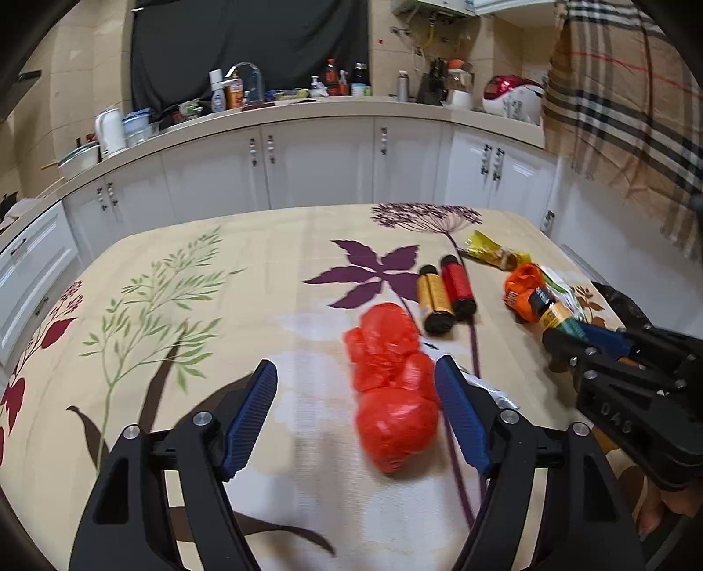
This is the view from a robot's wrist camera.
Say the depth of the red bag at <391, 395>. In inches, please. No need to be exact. 5 inches.
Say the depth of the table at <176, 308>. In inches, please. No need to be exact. 9 inches.
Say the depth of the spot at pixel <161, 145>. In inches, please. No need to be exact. 28 inches.
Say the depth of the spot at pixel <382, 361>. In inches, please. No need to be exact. 5 inches.
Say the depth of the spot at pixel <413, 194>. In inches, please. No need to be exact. 44 inches.
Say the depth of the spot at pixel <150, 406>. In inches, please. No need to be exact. 5 inches.
